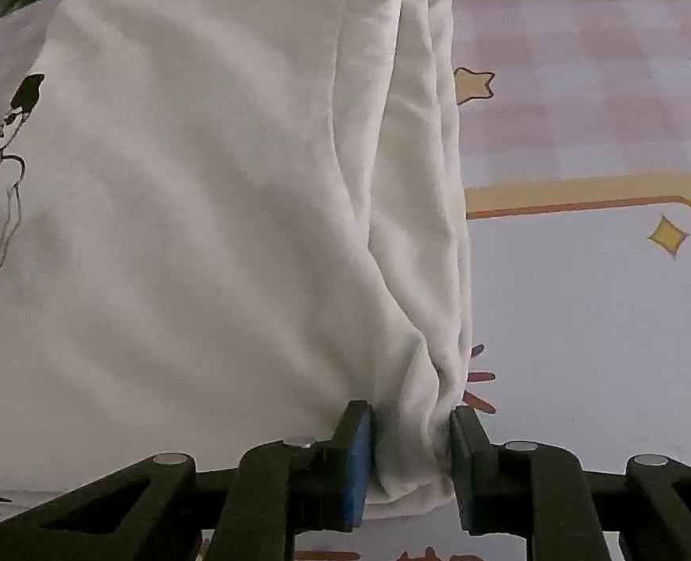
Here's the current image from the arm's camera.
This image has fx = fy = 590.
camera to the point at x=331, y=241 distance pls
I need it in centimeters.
Around 16.8 cm.
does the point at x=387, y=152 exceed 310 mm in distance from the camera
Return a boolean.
False
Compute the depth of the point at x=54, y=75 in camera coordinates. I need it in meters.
Around 0.259 m.
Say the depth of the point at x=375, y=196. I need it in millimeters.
Around 182 mm.
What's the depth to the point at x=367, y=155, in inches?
Around 7.4 in.
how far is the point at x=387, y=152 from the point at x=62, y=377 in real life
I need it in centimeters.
Around 13.2 cm.
